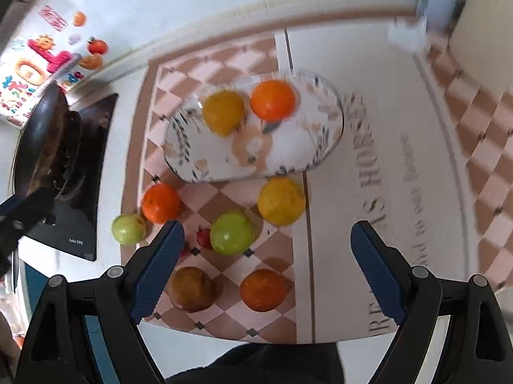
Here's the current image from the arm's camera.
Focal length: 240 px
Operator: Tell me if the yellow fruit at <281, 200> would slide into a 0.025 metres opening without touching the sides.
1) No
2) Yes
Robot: 1)
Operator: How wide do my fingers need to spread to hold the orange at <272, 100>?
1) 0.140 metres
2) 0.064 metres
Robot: 2)
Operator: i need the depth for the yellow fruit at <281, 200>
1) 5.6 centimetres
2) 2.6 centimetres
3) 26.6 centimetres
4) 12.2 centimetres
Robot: 3)
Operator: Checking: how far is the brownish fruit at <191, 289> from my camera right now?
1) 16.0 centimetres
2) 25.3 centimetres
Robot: 2)
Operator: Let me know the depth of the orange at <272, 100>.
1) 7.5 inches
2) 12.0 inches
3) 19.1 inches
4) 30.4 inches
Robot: 2)
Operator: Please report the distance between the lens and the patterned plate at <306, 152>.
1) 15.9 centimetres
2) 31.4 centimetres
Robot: 2)
